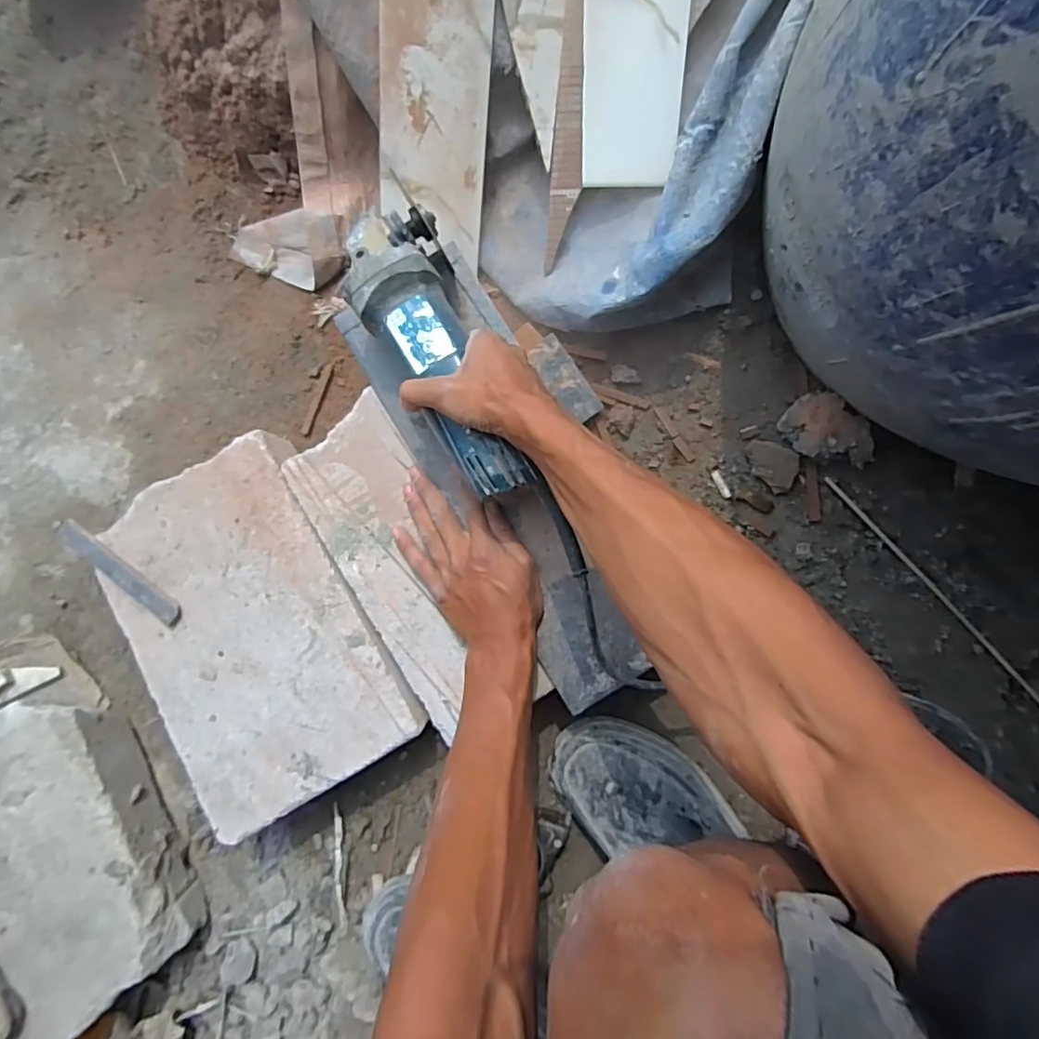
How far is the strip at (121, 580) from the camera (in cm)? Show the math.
Edge pixels: (60, 526), (179, 622)
Real span across the line of sight: about 14.0 cm
Span in pixels = sqrt((179 - 60)^2 + (622 - 526)^2) = 153 px
Focal length: about 600 px
Distance = focal length * real span / span in pixels = 600 * 14.0 / 153 = 54.9 cm
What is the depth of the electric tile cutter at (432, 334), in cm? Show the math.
Edge pixels: (391, 216), (505, 496)
Real span across the line of sight: about 24.4 cm
Span in pixels = sqrt((505 - 391)^2 + (496 - 216)^2) = 302 px
Distance = focal length * real span / span in pixels = 600 * 24.4 / 302 = 48.5 cm
